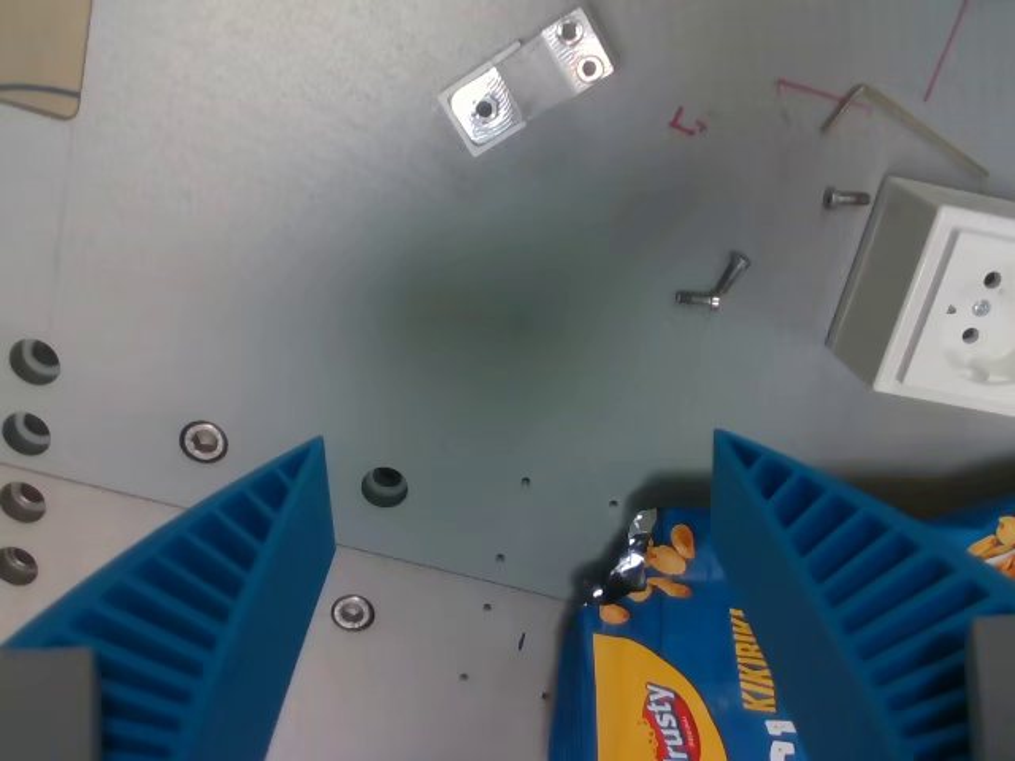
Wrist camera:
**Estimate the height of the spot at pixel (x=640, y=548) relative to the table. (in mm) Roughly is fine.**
approximately 20 millimeters

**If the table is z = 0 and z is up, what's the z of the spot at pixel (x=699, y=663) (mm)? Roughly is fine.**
approximately 56 millimeters

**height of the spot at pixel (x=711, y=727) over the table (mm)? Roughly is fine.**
approximately 73 millimeters

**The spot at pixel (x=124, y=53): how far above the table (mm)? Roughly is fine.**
approximately 0 millimeters

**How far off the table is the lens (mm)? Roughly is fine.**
approximately 332 millimeters

